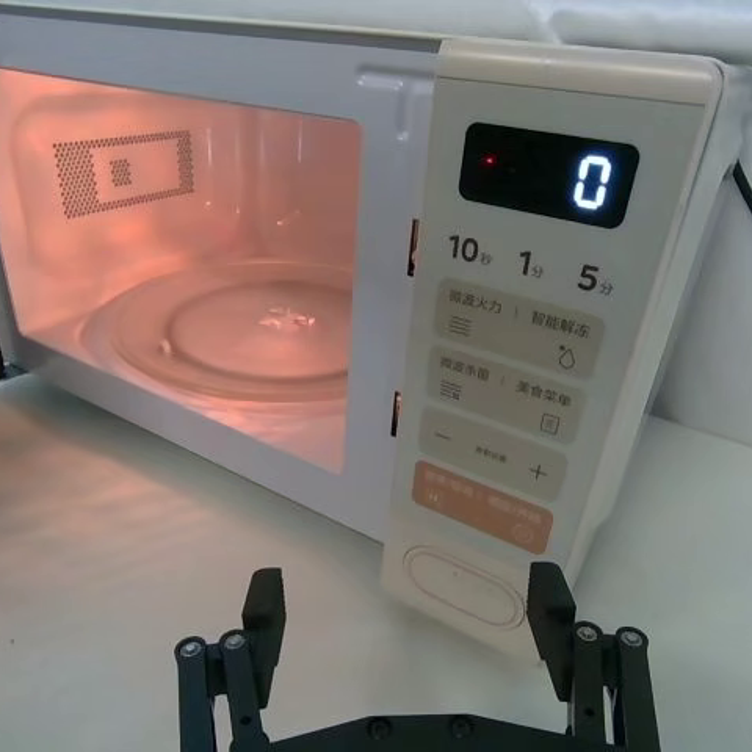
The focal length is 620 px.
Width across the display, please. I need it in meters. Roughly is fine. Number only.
0.02
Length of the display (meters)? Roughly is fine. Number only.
0.05
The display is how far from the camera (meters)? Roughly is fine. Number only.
0.19
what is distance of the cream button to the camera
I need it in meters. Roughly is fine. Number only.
0.27
